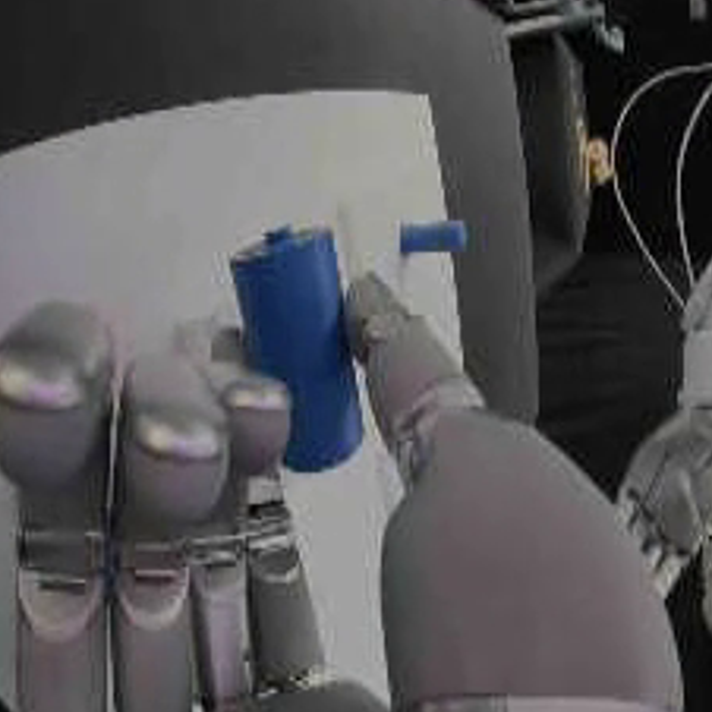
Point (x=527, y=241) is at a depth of 70 cm.
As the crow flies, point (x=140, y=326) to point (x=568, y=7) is 130 cm.
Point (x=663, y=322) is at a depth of 184 cm.
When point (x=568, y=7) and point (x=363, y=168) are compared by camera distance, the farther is point (x=568, y=7).
